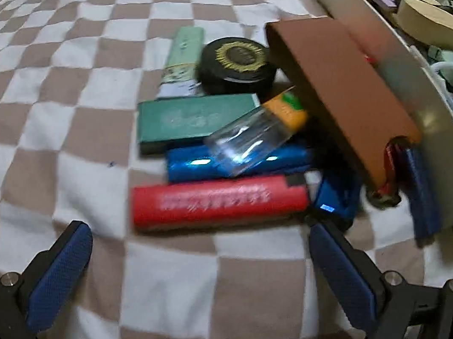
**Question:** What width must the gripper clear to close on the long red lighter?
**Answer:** 1.9 centimeters

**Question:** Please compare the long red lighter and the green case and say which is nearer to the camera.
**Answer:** the long red lighter

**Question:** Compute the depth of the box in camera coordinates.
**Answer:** 12.3 centimeters

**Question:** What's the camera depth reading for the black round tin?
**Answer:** 14.7 centimeters

